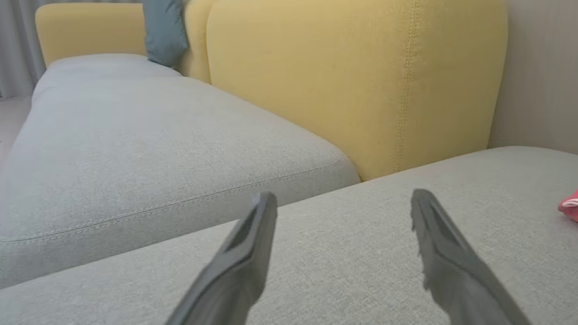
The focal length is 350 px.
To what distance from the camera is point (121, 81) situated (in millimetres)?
1255

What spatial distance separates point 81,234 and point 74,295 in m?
0.195

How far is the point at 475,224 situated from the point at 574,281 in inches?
3.71

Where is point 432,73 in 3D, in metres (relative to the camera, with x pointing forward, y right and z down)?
(0.567, 0.246, -0.153)

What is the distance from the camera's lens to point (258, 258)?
0.086m

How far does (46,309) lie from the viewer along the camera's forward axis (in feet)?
0.847

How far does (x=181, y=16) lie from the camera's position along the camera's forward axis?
1644 millimetres

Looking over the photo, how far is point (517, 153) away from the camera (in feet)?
1.741

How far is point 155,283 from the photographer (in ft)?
0.894

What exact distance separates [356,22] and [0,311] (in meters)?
0.616

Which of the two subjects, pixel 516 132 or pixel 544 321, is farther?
pixel 516 132

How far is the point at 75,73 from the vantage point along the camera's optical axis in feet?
5.025

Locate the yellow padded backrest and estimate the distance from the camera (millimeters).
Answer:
(355, 57), 647 millimeters

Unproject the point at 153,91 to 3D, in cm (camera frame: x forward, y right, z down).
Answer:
(107.9, -39.0, -20.7)

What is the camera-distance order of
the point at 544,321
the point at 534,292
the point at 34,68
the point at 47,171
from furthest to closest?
1. the point at 34,68
2. the point at 47,171
3. the point at 534,292
4. the point at 544,321

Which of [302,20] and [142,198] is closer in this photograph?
[142,198]

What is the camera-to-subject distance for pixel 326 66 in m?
0.737

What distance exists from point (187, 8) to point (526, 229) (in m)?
1.692
